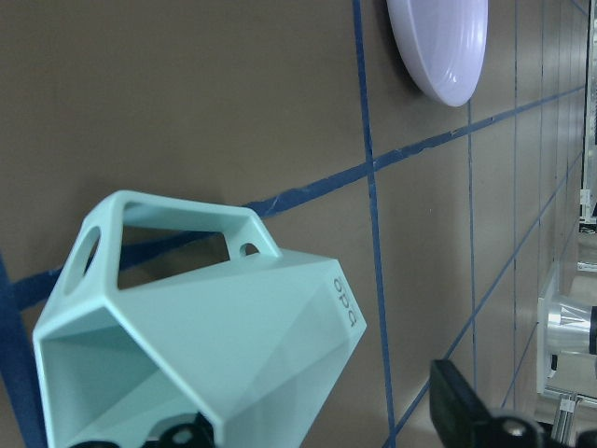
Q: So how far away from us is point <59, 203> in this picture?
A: Maybe 14.4 cm.
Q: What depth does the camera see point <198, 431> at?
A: It's about 10.8 cm away.
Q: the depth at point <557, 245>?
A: 120.2 cm or so.
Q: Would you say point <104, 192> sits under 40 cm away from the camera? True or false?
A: True.
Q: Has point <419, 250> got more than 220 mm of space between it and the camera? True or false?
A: True.
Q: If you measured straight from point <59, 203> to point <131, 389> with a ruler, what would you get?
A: Around 7.3 cm.
